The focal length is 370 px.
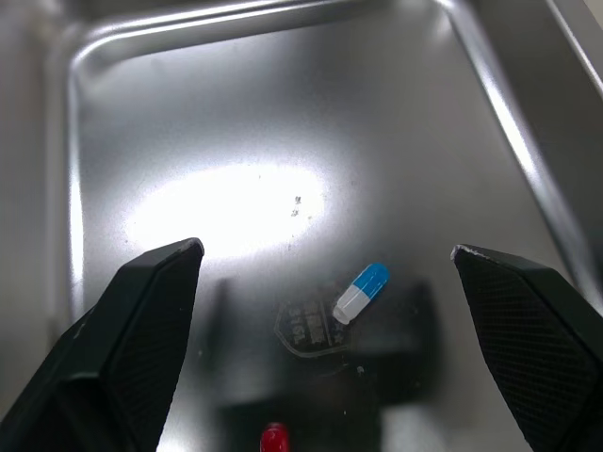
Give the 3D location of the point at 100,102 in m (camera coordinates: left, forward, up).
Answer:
(0.074, 0.136, 0.047)

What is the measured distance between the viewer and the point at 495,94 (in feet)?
0.451

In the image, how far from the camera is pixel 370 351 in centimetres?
10.9

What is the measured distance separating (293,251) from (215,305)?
0.097ft

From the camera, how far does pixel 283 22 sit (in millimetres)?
149

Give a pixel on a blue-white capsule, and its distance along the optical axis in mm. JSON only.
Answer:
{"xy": [362, 291], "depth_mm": 112}

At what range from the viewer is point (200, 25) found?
147 millimetres

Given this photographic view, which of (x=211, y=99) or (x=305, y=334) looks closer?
(x=305, y=334)

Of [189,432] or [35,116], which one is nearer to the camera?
[189,432]

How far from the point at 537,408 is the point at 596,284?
6.8 centimetres

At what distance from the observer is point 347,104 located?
0.449 feet

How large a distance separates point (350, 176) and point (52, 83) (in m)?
0.115

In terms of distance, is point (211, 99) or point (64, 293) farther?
point (211, 99)

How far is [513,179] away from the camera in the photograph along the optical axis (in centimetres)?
12.9

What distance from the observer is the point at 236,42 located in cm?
14.6

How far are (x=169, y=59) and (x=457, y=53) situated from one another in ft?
0.377

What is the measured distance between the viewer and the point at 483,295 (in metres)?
0.088

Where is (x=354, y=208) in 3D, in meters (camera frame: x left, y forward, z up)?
(-0.018, 0.124, 0.006)
